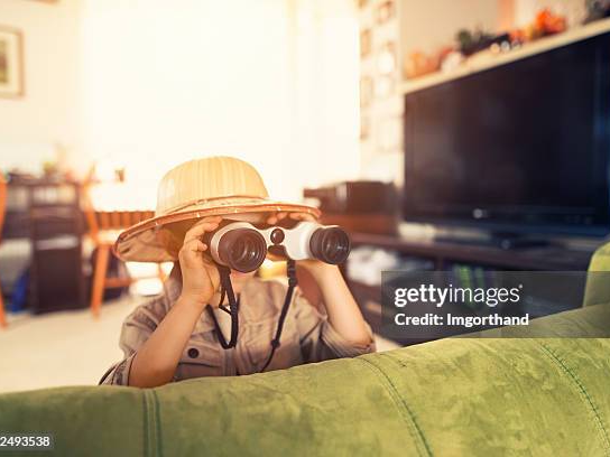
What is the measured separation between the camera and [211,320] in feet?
2.67

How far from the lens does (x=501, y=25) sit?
2858 mm

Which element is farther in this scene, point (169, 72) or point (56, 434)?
point (169, 72)

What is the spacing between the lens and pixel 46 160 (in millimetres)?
3741

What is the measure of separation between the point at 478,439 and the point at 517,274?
5.54 ft

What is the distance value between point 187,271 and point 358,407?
35cm

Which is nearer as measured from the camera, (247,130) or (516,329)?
(516,329)

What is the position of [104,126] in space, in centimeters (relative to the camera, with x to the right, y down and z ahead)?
(-155, -80, 401)

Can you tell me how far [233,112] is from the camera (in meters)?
4.39

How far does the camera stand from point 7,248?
3604mm

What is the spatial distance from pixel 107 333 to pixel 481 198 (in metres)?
2.02

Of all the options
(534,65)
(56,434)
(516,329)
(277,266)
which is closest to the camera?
(56,434)

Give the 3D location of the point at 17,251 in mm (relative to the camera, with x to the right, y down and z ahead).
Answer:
(-2017, 162, 3649)

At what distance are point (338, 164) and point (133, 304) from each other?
187 centimetres

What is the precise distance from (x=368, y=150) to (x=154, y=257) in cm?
262

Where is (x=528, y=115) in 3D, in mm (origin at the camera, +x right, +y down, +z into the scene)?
(899, -453, 2030)

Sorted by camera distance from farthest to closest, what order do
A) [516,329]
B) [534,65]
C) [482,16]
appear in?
[482,16] → [534,65] → [516,329]

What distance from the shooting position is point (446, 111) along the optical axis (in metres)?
2.43

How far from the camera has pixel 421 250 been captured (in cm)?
228

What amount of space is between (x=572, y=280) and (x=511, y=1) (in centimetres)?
186

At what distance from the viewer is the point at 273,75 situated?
4.53 meters

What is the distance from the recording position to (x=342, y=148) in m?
4.02

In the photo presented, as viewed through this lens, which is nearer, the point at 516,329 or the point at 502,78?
the point at 516,329
